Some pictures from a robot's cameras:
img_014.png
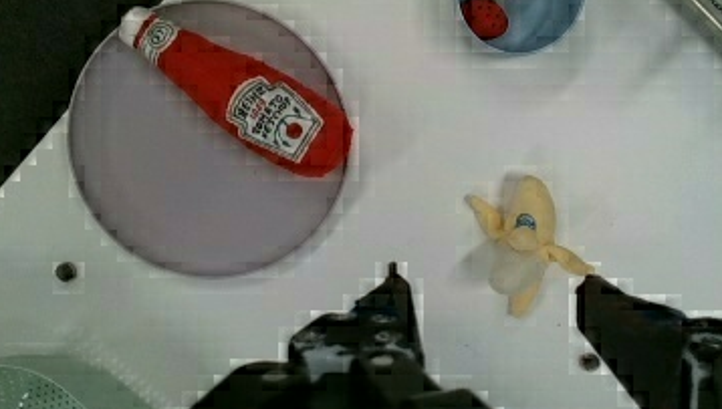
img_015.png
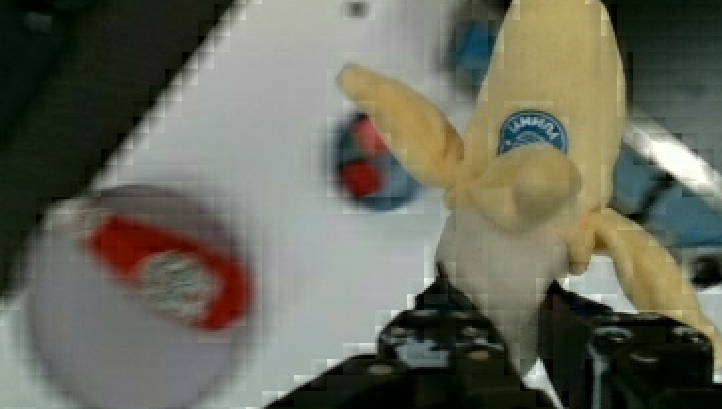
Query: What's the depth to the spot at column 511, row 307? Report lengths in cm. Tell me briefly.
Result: Estimated at 16.1 centimeters.
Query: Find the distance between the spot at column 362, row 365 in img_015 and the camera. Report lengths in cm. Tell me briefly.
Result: 11.0 centimeters from the camera.
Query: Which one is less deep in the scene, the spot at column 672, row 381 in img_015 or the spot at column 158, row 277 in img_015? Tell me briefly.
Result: The spot at column 672, row 381 in img_015 is nearer.
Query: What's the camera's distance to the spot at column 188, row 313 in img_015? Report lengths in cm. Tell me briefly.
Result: About 58.0 centimeters.
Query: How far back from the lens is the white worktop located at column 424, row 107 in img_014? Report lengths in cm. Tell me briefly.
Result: It's roughly 54.3 centimeters from the lens.
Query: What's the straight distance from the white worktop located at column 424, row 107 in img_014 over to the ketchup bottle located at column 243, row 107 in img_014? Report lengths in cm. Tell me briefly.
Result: Estimated: 15.6 centimeters.
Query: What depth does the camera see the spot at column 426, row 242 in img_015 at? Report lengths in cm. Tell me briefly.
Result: It's 62.3 centimeters away.
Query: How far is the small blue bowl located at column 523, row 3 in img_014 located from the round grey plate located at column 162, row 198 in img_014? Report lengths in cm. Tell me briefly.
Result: Around 36.1 centimeters.
